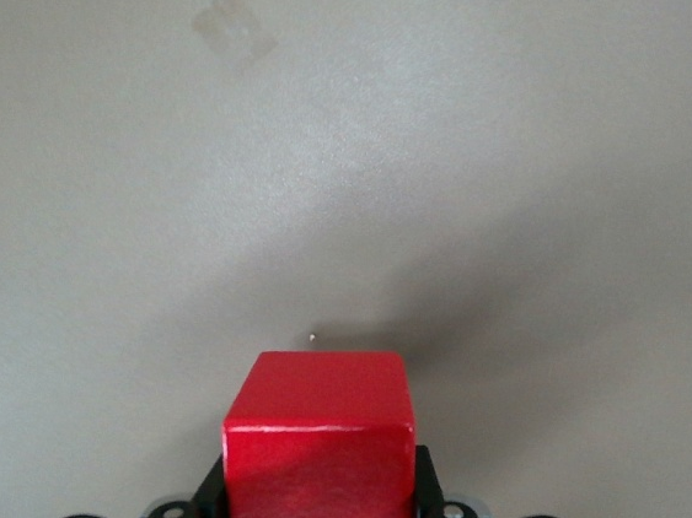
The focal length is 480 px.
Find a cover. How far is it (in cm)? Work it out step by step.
Location: (235, 22)
Edges: (213, 50), (255, 14)
Apparent size = sqrt((255 - 213)^2 + (50 - 14)^2) = 55 px
True size ≈ 2.2 cm
Distance = focal length * true size / apparent size = 480 * 2.2 / 55 = 19.2 cm
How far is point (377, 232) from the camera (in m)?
0.205
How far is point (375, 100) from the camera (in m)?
0.196
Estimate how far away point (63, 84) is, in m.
0.193
